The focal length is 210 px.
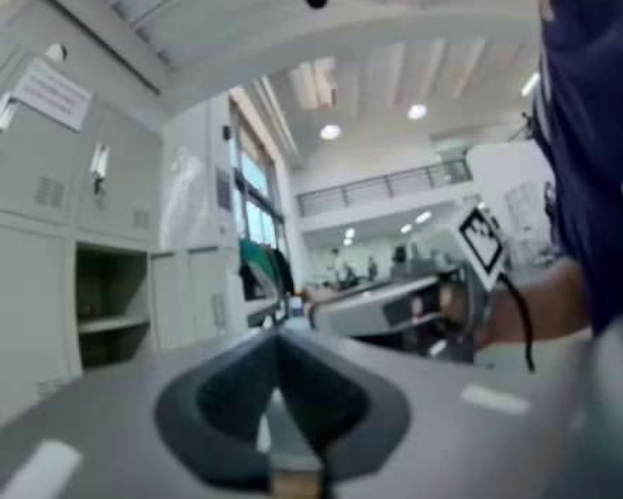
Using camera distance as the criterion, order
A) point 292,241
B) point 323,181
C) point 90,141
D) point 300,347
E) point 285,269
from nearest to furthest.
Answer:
point 300,347, point 90,141, point 285,269, point 292,241, point 323,181

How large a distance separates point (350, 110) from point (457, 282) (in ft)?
20.569

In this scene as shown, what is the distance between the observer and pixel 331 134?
209.30 inches

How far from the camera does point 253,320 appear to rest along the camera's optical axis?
135.4 centimetres

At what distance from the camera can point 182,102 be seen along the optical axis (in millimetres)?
1162

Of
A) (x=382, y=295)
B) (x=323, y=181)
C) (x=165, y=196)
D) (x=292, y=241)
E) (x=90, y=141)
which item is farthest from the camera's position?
(x=323, y=181)

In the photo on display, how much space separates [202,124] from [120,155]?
1611 mm

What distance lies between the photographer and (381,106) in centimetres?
516.9

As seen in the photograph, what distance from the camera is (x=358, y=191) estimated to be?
5.849m

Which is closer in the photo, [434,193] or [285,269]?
[285,269]

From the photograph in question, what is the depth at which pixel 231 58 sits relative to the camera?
0.978 m

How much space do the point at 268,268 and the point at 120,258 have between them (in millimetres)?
1663

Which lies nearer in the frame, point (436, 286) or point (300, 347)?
point (300, 347)

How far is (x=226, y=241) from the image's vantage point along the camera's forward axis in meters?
1.899

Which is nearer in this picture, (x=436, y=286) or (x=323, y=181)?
(x=436, y=286)

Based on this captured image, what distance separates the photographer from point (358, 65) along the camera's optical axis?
12.019 ft

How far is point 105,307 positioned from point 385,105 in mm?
6900

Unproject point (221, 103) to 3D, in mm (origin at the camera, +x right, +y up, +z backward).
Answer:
(-1082, 1852, -2136)

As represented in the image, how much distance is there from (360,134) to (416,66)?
2.400 metres

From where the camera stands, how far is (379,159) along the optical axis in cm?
572.2

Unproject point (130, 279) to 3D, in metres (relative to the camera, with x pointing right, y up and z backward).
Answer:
(-0.647, -0.130, -0.601)

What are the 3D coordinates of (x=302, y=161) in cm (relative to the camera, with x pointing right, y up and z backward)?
(-21.4, 255.9, -583.7)

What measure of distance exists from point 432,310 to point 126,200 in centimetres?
73.1
